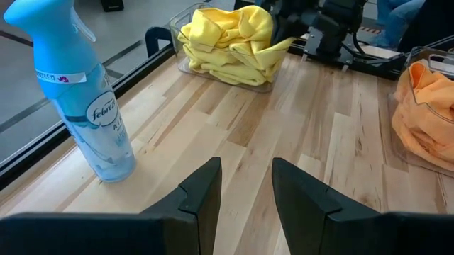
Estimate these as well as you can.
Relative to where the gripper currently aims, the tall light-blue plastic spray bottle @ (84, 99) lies fifteen centimetres left and one centimetre up.
